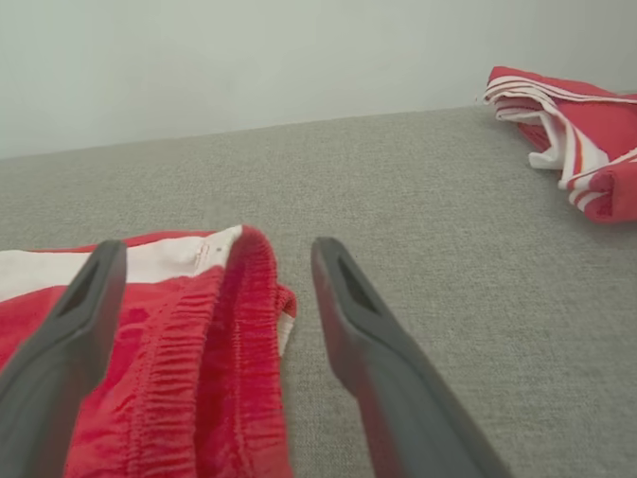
the spot at pixel (366, 307) camera distance (inches)	3.7
Euclidean the spot at pixel (336, 6)–the spot at pixel (517, 370) (inches)	18.3
dist the spot at pixel (421, 390) to the spot at pixel (571, 402) (inches)	5.5
the spot at pixel (336, 6) distance to camera (inches)	21.0
